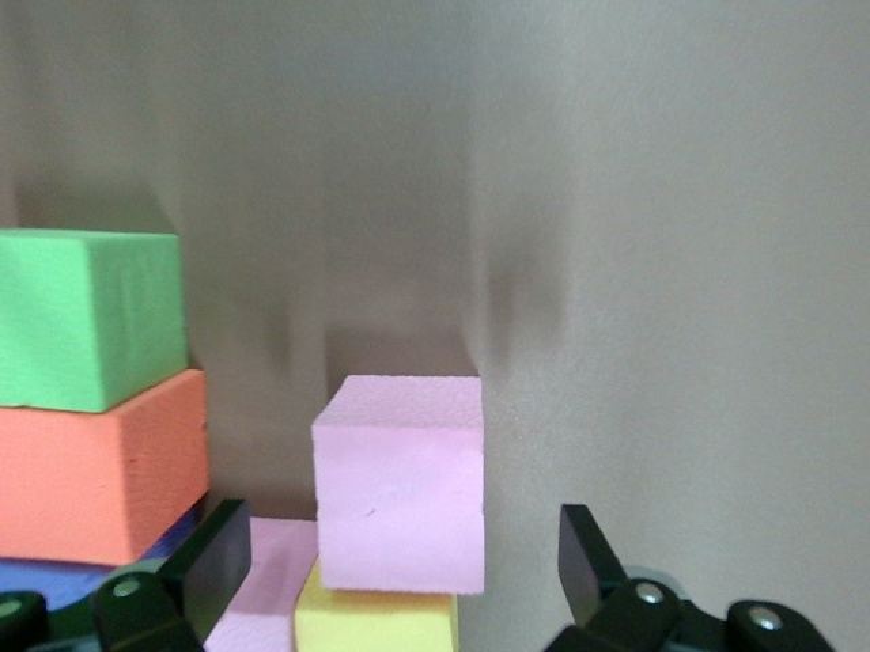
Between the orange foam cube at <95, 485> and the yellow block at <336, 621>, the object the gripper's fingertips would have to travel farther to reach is the orange foam cube.
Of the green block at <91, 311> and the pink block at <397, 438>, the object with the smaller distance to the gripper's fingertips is the pink block.
